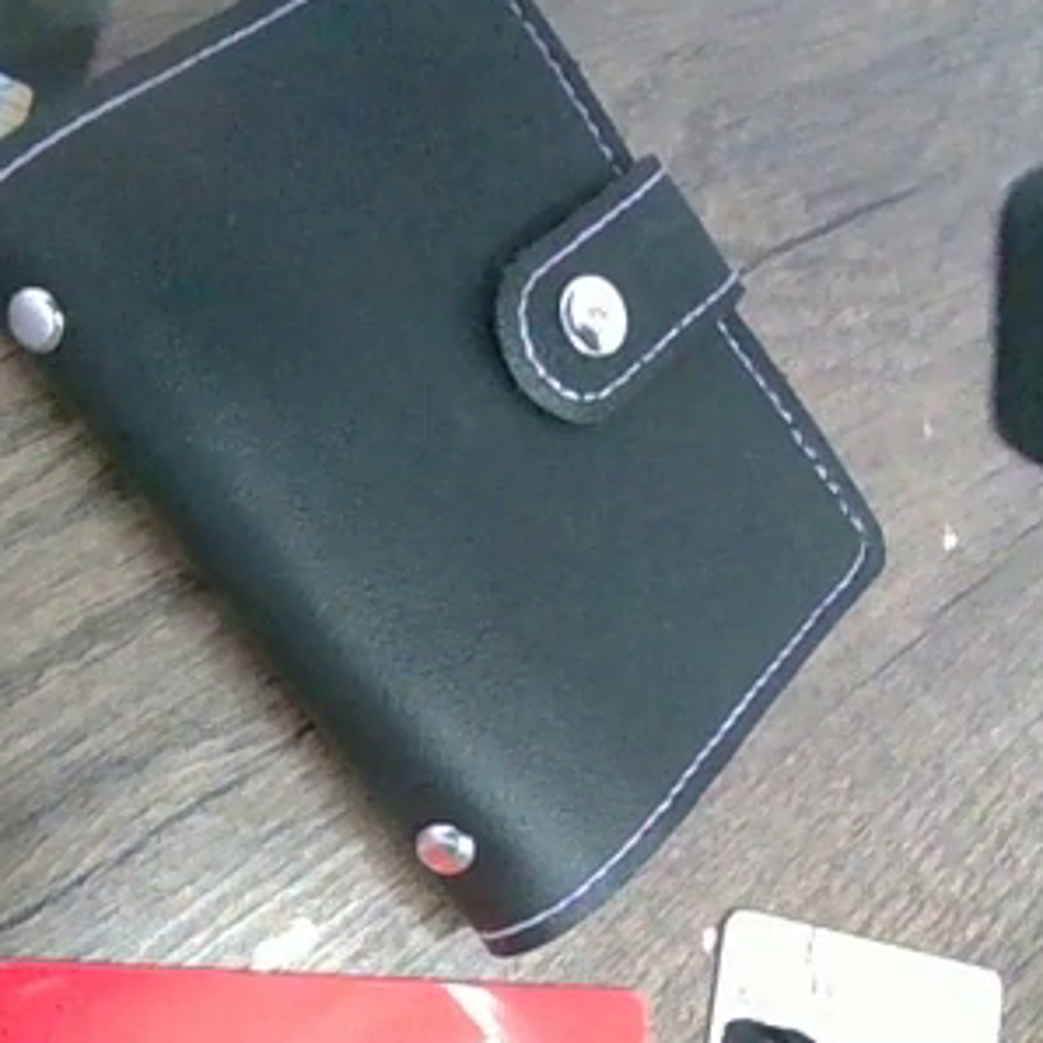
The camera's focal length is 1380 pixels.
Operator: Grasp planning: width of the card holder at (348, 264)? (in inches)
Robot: ~4.1 inches
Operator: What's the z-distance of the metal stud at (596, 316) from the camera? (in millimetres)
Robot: ~162 millimetres
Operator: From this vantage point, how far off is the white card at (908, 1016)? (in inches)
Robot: ~7.8 inches
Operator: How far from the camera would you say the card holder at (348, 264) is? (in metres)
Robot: ~0.154 metres
